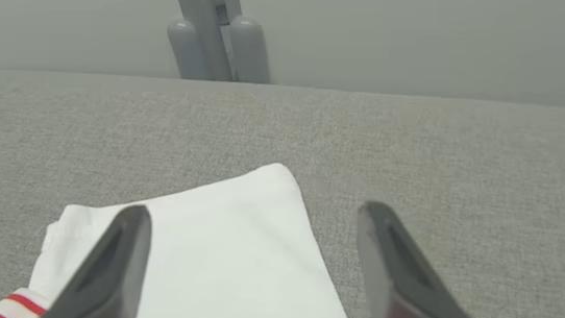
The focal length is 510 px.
the spot at pixel (508,129) z-depth:
304 mm.
the spot at pixel (341,310) z-depth:
219 mm.
the spot at pixel (60,164) z-depth:
313 mm.
the spot at pixel (191,223) z-depth:
260 mm.
the spot at pixel (250,200) z-depth:
268 mm.
the spot at pixel (321,260) z-depth:
239 mm.
